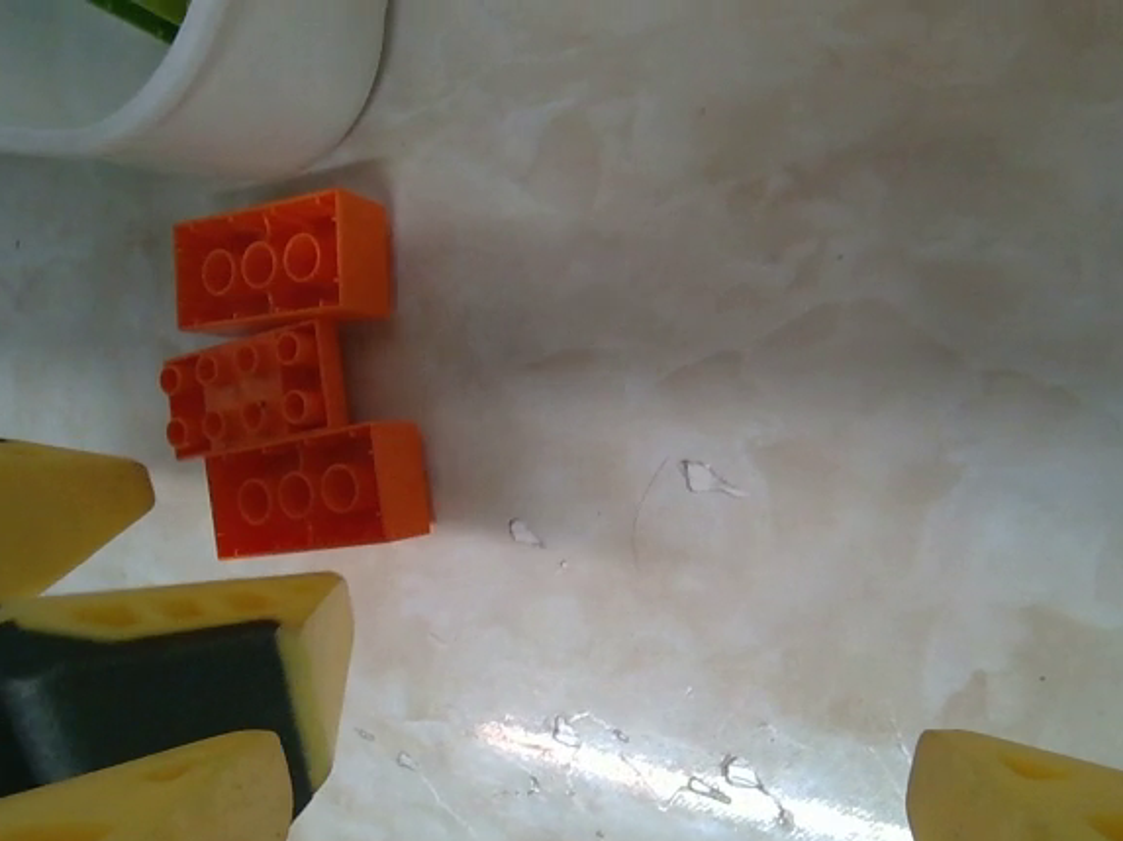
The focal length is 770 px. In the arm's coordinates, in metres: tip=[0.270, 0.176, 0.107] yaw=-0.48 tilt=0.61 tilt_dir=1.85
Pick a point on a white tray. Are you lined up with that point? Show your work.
White tray: at (222, 89)
Going straight down, the gripper lands at: (775, 620)
Gap right in the image ~ -0.111 m
Gap up in the image ~ 0.123 m
Image right, in the arm's axes = (cos(yaw), sin(yaw)) = (cos(-0.48), sin(-0.48)) = (0.887, -0.462)
Image up, in the arm's axes = (-sin(yaw), cos(yaw)) = (0.462, 0.887)
Move = gap right * image right + gap up * image up = -0.111 * (0.887, -0.462) + 0.123 * (0.462, 0.887) = (-0.042, 0.160) m
Goal = tip + move = (0.270, 0.176) + (-0.042, 0.160) = (0.228, 0.336) m
Length of the move = sqrt((-0.042)**2 + 0.160**2) = 0.165 m
Lined up (within 0.02 m)? 0.165 >= 0.02, so no
